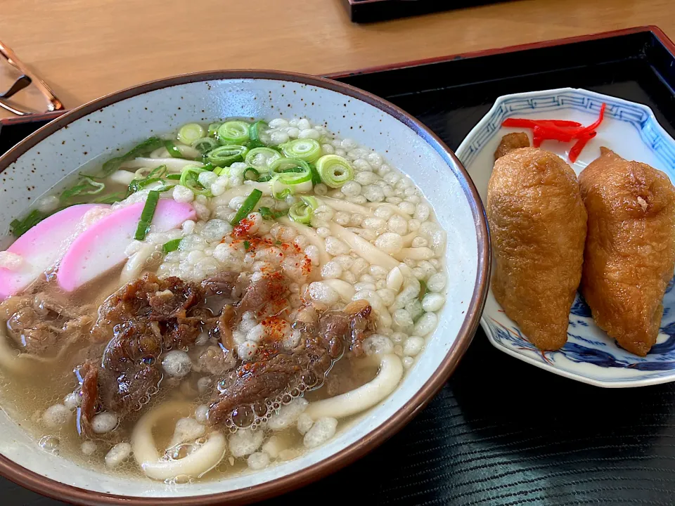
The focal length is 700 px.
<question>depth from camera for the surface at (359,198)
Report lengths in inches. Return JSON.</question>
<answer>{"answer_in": 12.4}</answer>
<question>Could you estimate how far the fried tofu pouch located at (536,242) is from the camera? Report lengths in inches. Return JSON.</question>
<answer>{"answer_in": 11.5}</answer>
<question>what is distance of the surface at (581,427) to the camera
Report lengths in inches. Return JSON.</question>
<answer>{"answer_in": 10.5}</answer>
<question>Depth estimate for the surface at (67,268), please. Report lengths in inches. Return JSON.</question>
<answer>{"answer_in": 11.2}</answer>
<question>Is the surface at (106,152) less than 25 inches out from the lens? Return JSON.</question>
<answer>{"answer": true}</answer>
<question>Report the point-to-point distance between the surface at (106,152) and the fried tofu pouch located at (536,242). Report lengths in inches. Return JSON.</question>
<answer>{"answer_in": 7.9}</answer>
